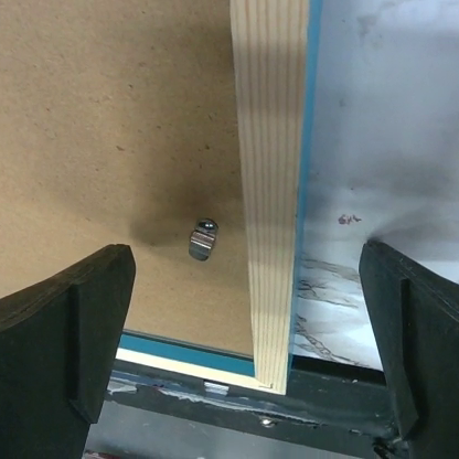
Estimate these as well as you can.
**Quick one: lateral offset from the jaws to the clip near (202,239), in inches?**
left by 0.6 inches

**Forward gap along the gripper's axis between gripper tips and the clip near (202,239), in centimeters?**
0.6 centimeters

